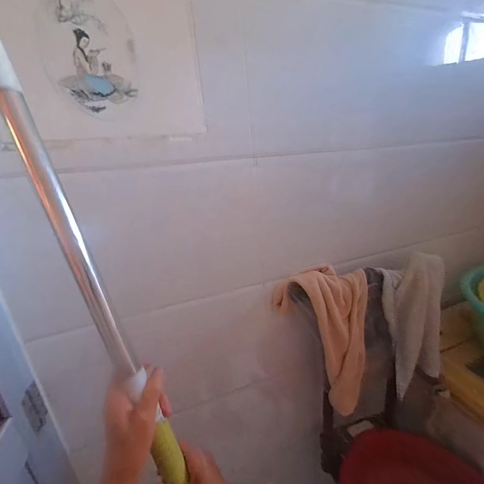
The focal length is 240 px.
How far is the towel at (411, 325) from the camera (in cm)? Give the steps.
Opposite edges: (414, 253), (431, 377)
Actual span ≈ 33.6 cm
Span in the image = √((431 - 414)² + (377 - 253)²) = 125 px
Depth = focal length × actual span / span in the image = 240 × 33.6 / 125 = 64.5 cm
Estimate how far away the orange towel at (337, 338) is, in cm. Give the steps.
Opposite edges: (353, 271), (346, 416)
Actual span ≈ 38.5 cm
Span in the image = √((353 - 346)² + (416 - 271)²) = 145 px
Depth = focal length × actual span / span in the image = 240 × 38.5 / 145 = 63.7 cm
